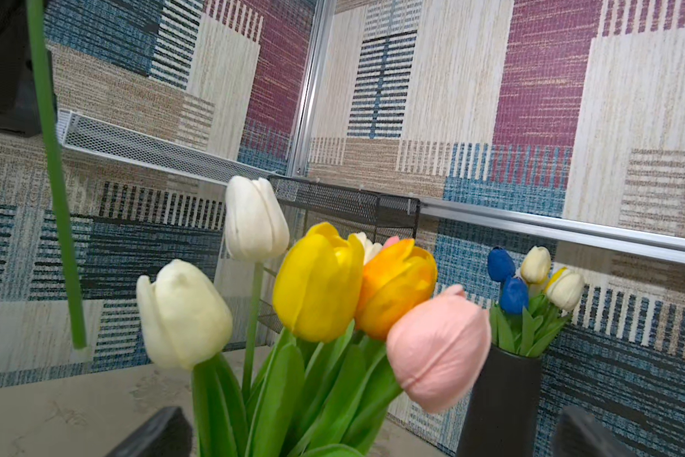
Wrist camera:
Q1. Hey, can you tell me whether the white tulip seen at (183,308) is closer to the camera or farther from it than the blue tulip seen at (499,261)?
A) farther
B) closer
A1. B

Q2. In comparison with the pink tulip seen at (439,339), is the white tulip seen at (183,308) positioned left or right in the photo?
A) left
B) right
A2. A

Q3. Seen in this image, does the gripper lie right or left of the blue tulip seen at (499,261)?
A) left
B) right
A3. A

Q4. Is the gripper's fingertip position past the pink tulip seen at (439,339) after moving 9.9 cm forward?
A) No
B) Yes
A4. B

